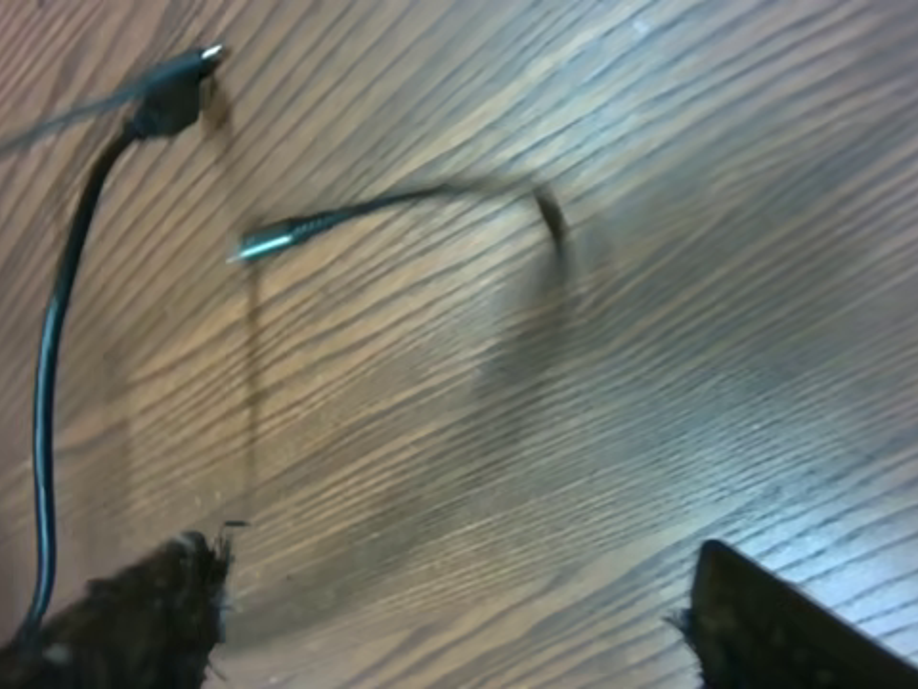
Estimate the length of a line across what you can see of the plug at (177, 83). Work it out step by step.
True size ≈ 3.7 cm
Edges: (155, 137), (191, 50)
Size in pixels = √((191 - 155)² + (137 - 50)²) = 94 px
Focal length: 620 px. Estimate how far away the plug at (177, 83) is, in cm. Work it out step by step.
Distance = focal length · true size / size in pixels = 620 · 3.7 / 94 = 24.4 cm
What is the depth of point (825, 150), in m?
0.18
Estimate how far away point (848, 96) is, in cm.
17.9
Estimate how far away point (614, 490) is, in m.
0.23
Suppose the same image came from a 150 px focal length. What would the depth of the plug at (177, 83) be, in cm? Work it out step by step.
Distance = focal length · true size / size in pixels = 150 · 3.7 / 94 = 5.9 cm
